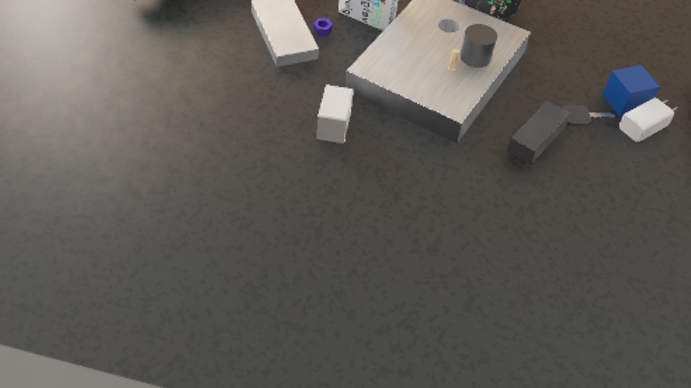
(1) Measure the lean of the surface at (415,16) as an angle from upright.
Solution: 90 degrees
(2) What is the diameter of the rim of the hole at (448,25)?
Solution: 24 millimeters
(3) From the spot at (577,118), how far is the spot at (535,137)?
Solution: 74 millimeters
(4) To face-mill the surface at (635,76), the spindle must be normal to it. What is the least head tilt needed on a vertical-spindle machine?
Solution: 0 degrees
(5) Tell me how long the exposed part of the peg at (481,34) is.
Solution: 32 millimeters
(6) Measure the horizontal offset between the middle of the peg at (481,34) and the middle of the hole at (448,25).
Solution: 57 millimeters
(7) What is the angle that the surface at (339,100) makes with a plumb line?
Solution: 90 degrees
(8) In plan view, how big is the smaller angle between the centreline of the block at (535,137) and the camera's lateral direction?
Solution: 51 degrees
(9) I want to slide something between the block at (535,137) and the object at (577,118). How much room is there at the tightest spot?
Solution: 5 millimeters
